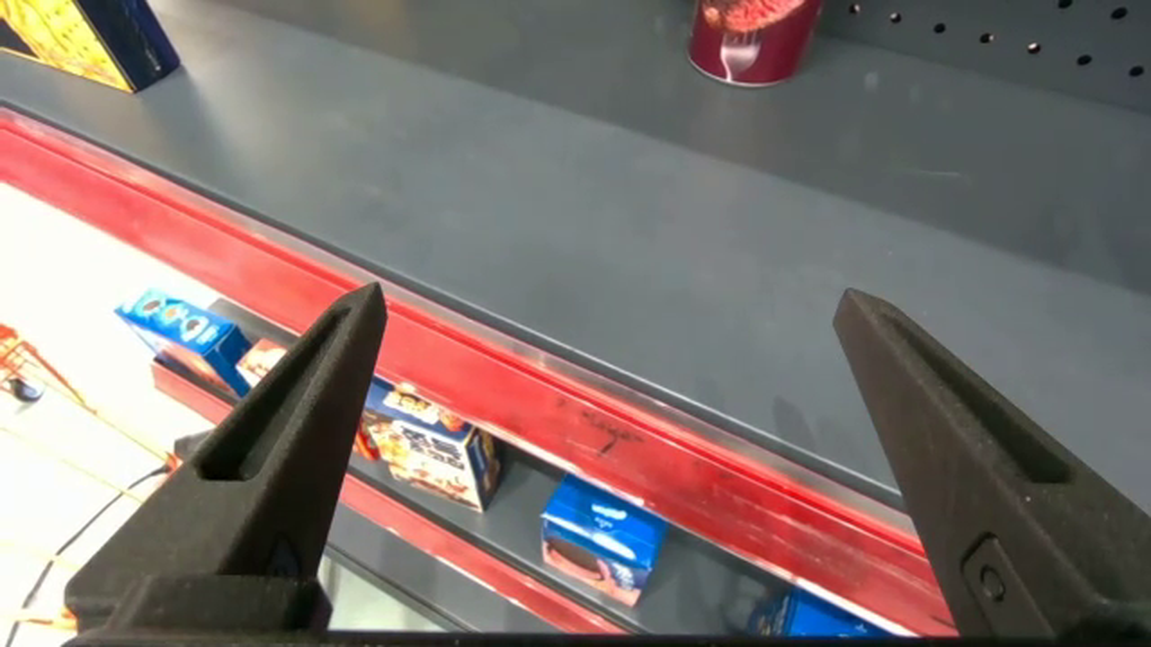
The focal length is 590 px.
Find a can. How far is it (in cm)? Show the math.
Location: (749, 33)
Edge pixels: (691, 43), (808, 43)
Apparent size = 808 - 691 = 117 px
True size: about 6.9 cm
Depth = focal length * true size / apparent size = 590 * 6.9 / 117 = 34.8 cm
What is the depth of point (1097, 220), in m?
0.30
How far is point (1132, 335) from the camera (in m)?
0.26
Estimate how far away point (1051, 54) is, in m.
0.35
